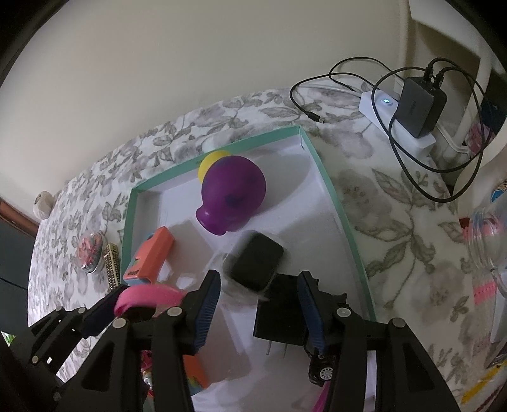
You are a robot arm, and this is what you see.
Suppose the white power strip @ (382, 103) gets nudged to the right in the picture; would it end up more centred?
No
Scanning the photo from the right edge inward, does the purple vase show up later than the white power strip?
Yes
Suppose the gripper picks items starting from the bottom of the frame and working up. Which of the purple vase or the white power strip does it pick second?
The white power strip
